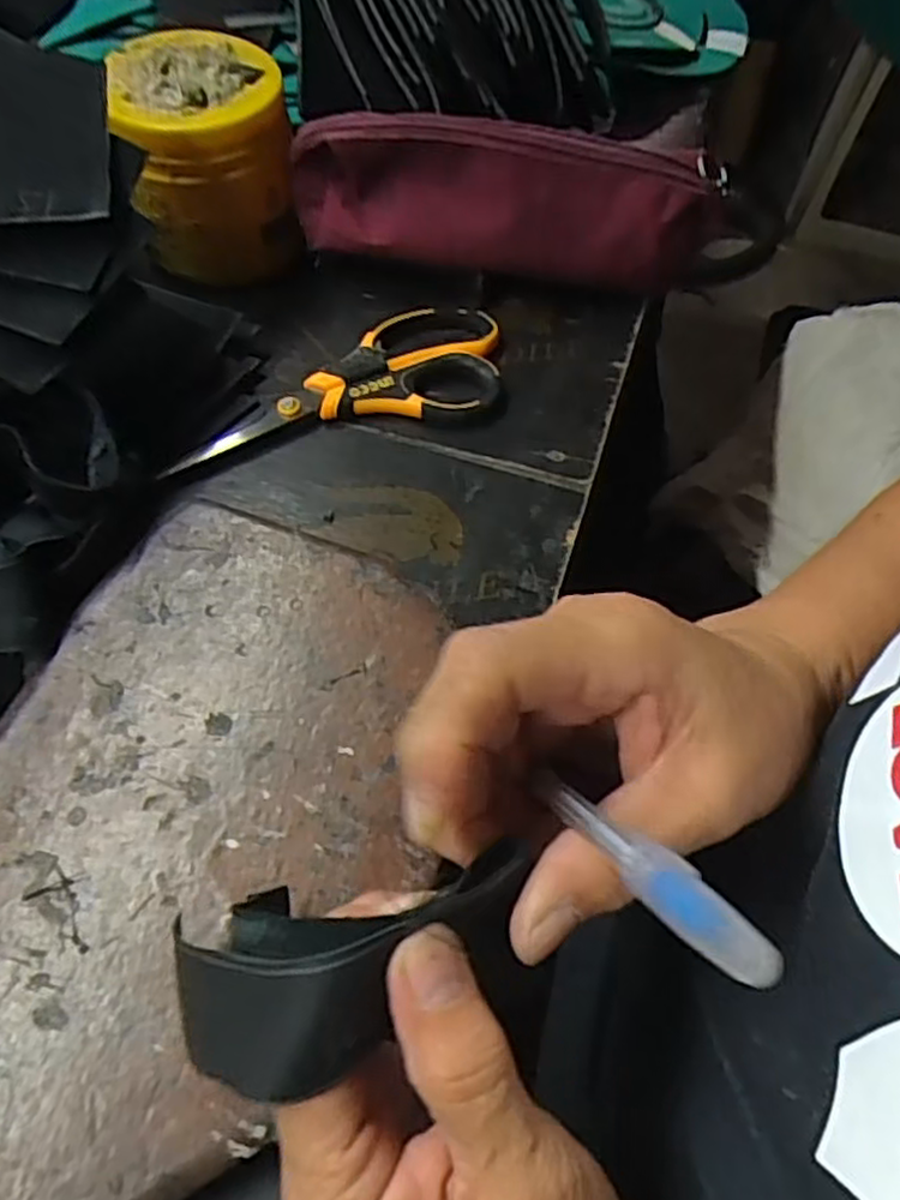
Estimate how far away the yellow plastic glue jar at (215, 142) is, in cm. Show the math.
Edges: (203, 30), (203, 284)
Physical size ≈ 13.9 cm
Apparent size = 284 - 30 = 254 px
Focal length ≈ 830 px
Distance from the camera = focal length * physical size / apparent size = 830 * 13.9 / 254 = 45.4 cm
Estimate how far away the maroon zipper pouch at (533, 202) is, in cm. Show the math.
Edges: (293, 171), (715, 227)
Physical size ≈ 22.8 cm
Apparent size = sqrt((715 - 293)^2 + (227 - 171)^2) = 426 px
Distance from the camera = focal length * physical size / apparent size = 830 * 22.8 / 426 = 44.4 cm
